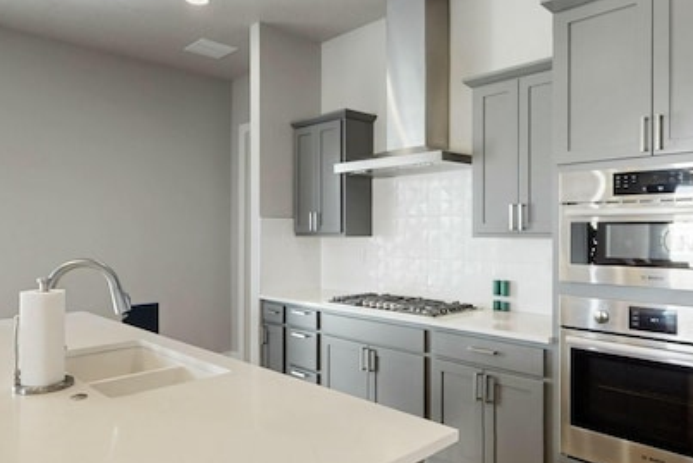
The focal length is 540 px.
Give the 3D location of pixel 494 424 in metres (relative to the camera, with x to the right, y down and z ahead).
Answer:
(0.73, 0.94, 2.63)

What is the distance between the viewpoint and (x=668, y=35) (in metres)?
2.08

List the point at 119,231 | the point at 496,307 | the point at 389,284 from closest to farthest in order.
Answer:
the point at 496,307 < the point at 389,284 < the point at 119,231

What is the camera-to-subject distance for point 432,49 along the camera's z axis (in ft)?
11.2

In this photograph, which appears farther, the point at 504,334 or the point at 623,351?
the point at 504,334

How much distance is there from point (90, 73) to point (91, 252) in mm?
1507

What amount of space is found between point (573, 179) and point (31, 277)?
3927mm

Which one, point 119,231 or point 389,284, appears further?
point 119,231

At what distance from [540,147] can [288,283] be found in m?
2.27

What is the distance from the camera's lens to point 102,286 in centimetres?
467

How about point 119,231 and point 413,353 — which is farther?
point 119,231

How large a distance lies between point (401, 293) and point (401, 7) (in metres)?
1.93

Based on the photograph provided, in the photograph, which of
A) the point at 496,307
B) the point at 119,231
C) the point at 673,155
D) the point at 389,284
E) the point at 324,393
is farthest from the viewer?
the point at 119,231

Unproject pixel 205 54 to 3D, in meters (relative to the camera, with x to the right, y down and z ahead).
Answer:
(-1.23, -1.55, 4.69)

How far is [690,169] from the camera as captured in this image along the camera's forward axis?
2016 millimetres

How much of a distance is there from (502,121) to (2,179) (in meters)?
3.63

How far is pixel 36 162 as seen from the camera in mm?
4241

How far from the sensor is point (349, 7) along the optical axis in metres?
3.77

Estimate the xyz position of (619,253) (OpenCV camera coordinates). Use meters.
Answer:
(1.13, 0.09, 2.21)

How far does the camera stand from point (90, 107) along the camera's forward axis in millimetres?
4538

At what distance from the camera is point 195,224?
522 centimetres

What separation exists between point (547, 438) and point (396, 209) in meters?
1.89

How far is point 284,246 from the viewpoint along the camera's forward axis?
168 inches
